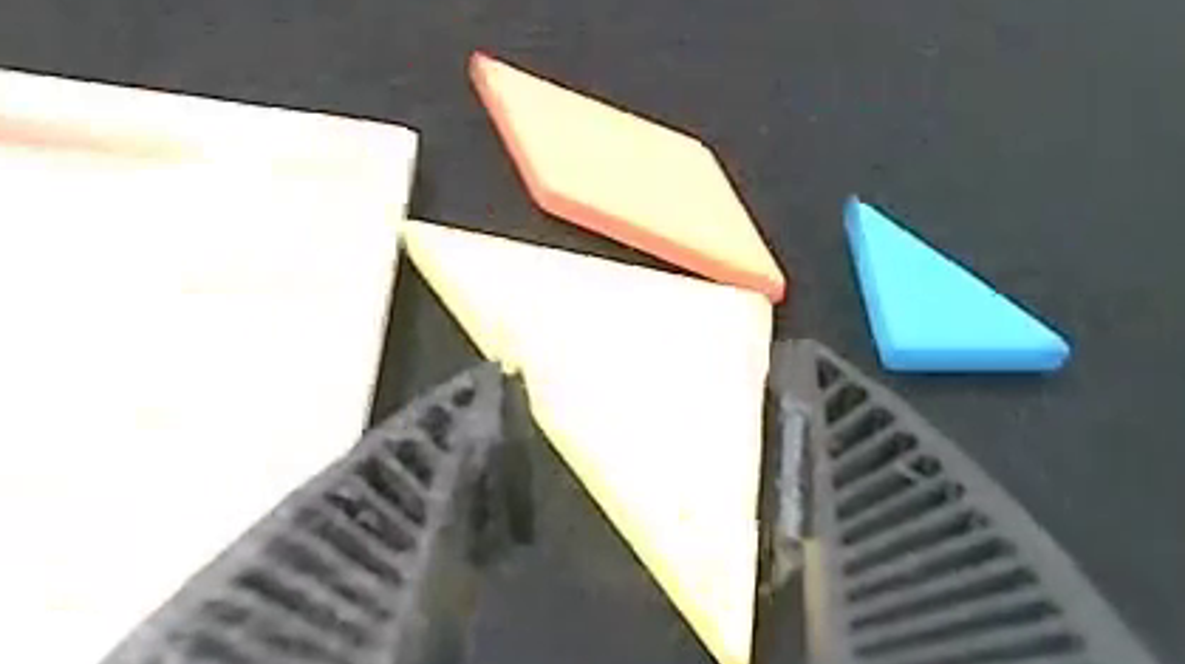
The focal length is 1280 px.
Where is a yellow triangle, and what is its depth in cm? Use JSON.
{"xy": [634, 388], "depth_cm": 22.3}
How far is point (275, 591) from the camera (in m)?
0.09
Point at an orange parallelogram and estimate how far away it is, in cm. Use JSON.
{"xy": [620, 204], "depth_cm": 24.3}
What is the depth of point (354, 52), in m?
0.26
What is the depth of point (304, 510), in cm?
10.3
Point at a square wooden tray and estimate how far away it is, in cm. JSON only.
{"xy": [69, 142], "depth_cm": 23.6}
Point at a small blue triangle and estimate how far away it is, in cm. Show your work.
Pixel: (946, 303)
Opposite edges: (896, 372), (965, 268)
Size in pixels = √((965 - 896)² + (372 - 268)²) = 125 px
True size ≈ 2.4 cm
Depth = focal length × true size / size in pixels = 1280 × 2.4 / 125 = 24.6 cm
